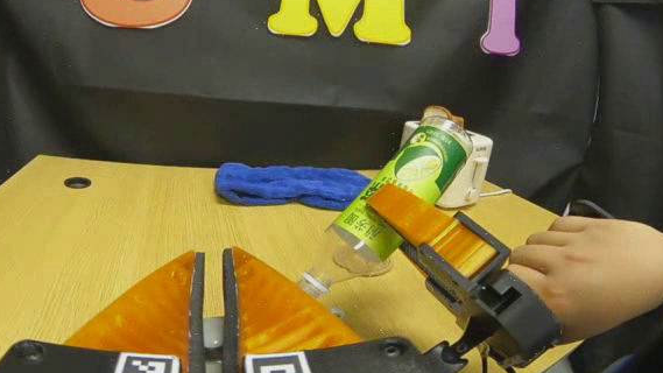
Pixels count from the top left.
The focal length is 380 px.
From the viewpoint of this photo, the bench at (26, 258) is 338 mm away.
The distance from the camera to the spot at pixel (372, 261) is 278 mm.
In terms of distance to the camera, between the spot at pixel (392, 245) and the spot at pixel (470, 7) the larger belongs to the spot at pixel (470, 7).
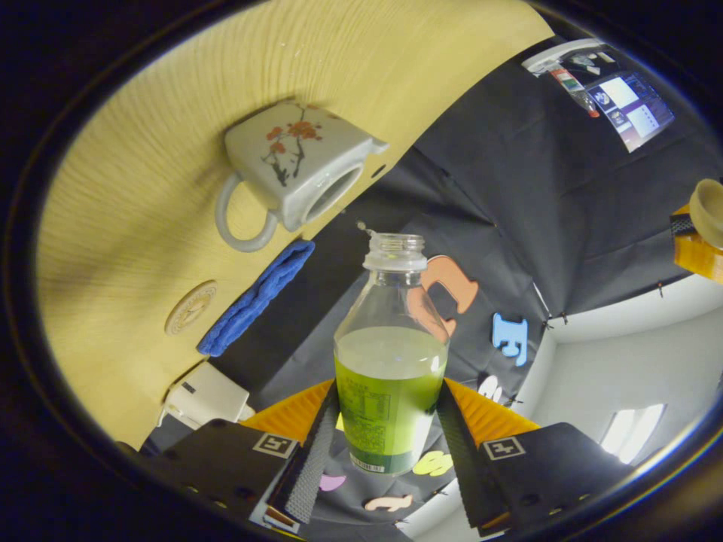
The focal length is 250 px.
From the viewpoint of this photo, the spot at pixel (542, 188) is 692 mm away.
The distance from the camera to the spot at pixel (546, 245) is 913 mm.
In terms of distance to the camera, between the spot at pixel (254, 156) and the spot at pixel (575, 347) the larger belongs to the spot at pixel (575, 347).
